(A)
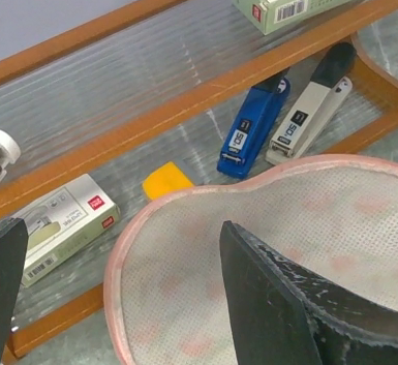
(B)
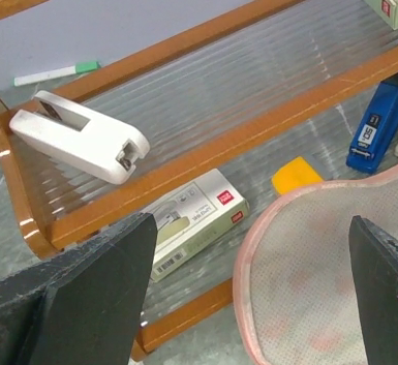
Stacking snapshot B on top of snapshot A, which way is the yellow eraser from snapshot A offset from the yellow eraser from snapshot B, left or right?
left
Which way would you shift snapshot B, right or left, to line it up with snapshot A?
left
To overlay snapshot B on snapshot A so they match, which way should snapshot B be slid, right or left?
left
